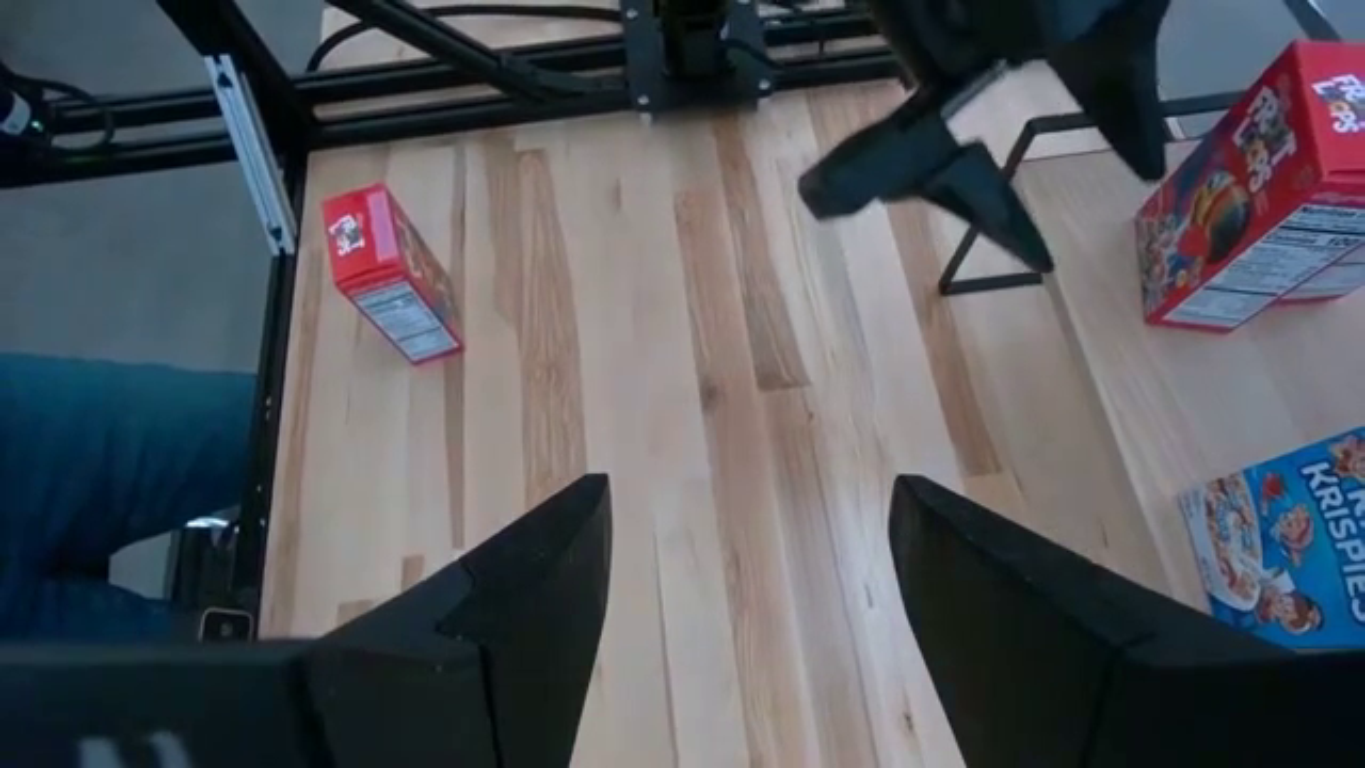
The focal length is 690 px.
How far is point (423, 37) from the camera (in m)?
0.53
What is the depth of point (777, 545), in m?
0.48
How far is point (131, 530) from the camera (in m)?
0.52
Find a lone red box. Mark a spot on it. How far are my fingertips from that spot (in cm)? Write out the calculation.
Where the fingertips would meet: pixel (756, 505), depth ≈ 10.9 cm
Lone red box: pixel (391, 272), depth ≈ 43.5 cm
Forward = object depth − fingertip depth = 43.5 − 10.9 = 32.6 cm
Right of the fingertips ≈ -19.9 cm
Down from the fingertips ≈ -9.2 cm
Distance = √(forward² + right² + down²) = √(32.6² + (-19.9)² + (-9.2)²) = 39.3 cm
